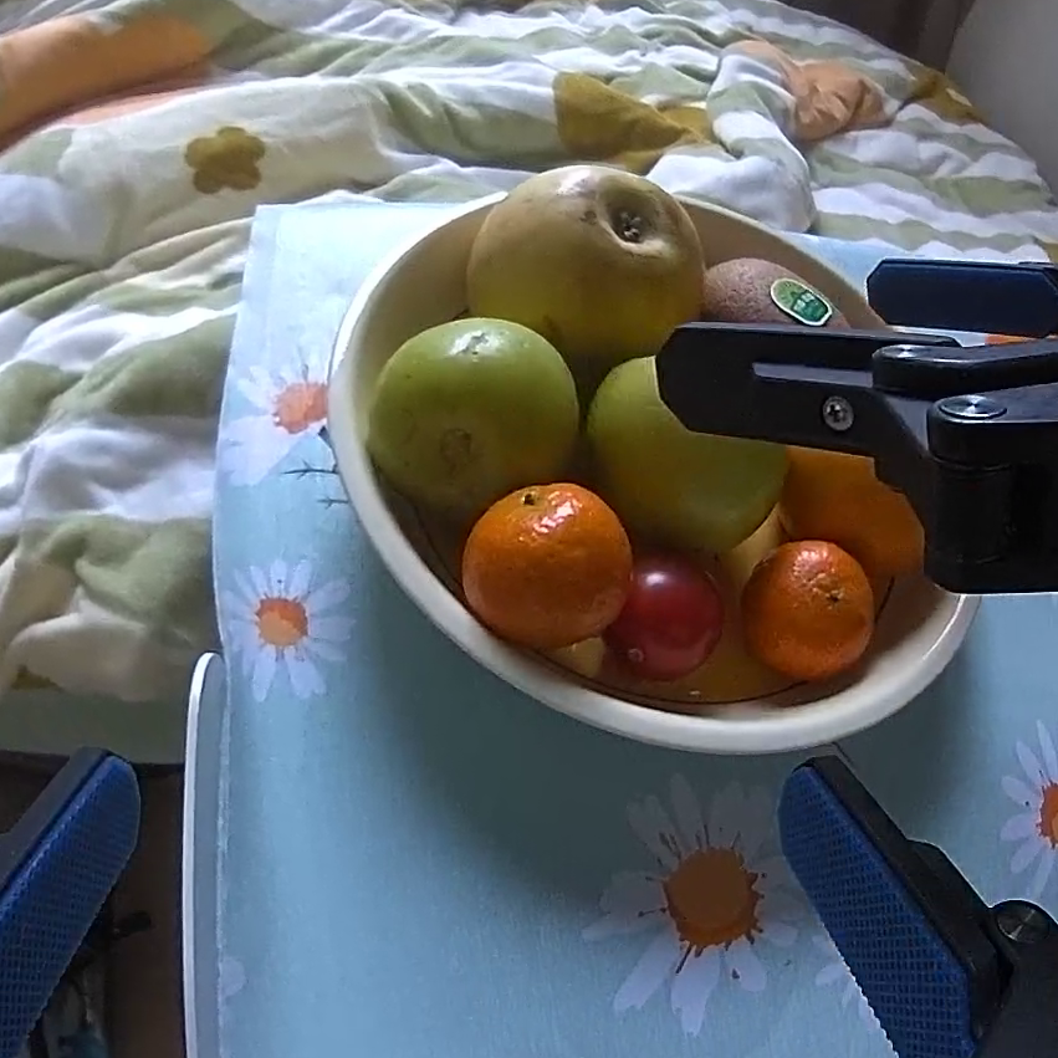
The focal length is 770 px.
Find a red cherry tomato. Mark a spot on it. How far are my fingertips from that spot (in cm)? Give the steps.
Where the fingertips would meet: pixel (459, 737), depth: about 13.1 cm
Red cherry tomato: pixel (664, 633), depth: about 17.1 cm
Ahead = object depth - fingertip depth = 17.1 - 13.1 = 4.0 cm
Right of the fingertips: about 4.7 cm
Down from the fingertips: about -1.3 cm
Total distance = sqrt(ahead^2 + right^2 + down^2) = sqrt(4.0^2 + 4.7^2 + (-1.3)^2) = 6.3 cm
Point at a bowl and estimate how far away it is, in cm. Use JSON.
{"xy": [415, 291], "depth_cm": 22.2}
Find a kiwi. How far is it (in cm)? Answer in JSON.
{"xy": [740, 291], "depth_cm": 22.4}
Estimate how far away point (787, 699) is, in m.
0.181
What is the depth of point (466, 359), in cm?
17.6
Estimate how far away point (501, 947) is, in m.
0.159
